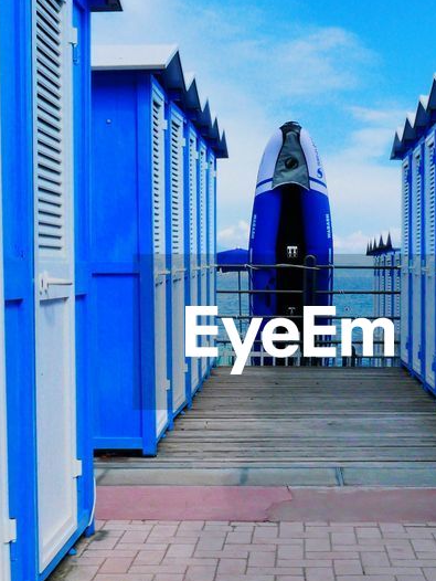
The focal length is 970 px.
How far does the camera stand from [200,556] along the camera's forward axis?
14.3ft

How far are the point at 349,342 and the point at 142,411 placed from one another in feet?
21.3

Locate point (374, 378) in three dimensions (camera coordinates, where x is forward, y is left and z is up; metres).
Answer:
(10.84, -1.77, -0.99)

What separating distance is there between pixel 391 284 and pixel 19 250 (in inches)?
409

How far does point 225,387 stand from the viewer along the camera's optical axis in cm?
1029

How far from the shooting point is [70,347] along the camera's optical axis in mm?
4459

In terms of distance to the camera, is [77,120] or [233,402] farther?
[233,402]

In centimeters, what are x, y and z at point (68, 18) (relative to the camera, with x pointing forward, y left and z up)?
(445, 66, 121)

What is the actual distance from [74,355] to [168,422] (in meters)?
3.11

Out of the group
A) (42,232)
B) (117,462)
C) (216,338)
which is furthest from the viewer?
(216,338)

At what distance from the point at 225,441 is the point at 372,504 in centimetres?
208

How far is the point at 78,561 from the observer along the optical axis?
4329 millimetres

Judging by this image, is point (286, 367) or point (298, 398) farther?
point (286, 367)

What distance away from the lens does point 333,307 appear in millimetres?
13371

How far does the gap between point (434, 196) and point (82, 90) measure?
476 cm

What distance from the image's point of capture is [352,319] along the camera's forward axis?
42.0 ft

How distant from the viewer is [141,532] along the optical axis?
480 cm

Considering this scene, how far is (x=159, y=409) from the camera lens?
23.3 ft

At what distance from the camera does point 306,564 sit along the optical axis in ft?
13.8

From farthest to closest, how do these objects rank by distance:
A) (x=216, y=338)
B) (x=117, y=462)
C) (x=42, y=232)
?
(x=216, y=338) → (x=117, y=462) → (x=42, y=232)

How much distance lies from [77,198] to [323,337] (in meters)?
8.58

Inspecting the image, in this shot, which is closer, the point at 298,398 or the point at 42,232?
the point at 42,232

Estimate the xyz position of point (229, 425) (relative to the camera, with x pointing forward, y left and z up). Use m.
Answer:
(7.84, -0.09, -1.10)
